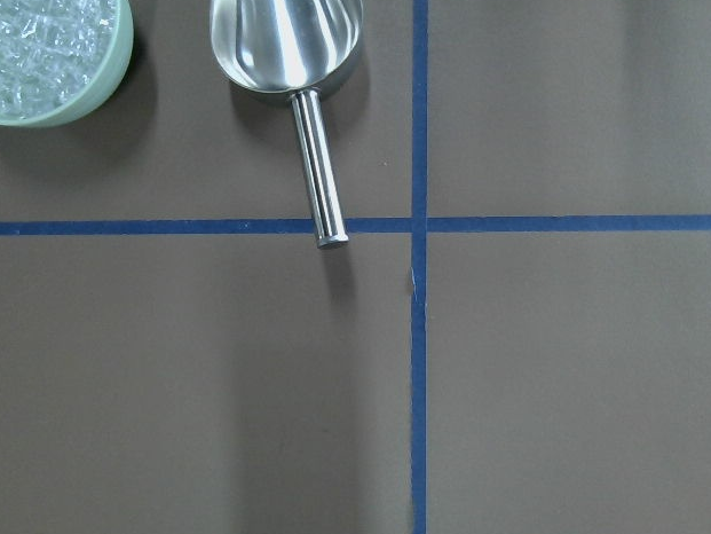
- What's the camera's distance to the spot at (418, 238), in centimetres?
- I'd estimate 35.4 centimetres.
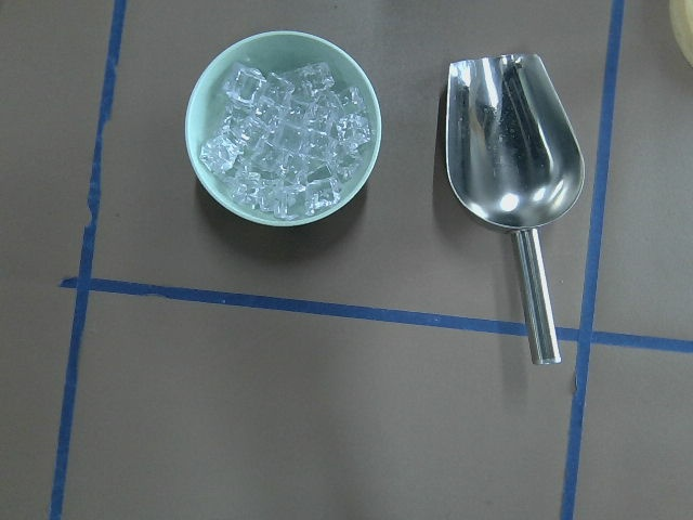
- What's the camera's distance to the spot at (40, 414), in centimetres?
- I'd estimate 39.8 centimetres.
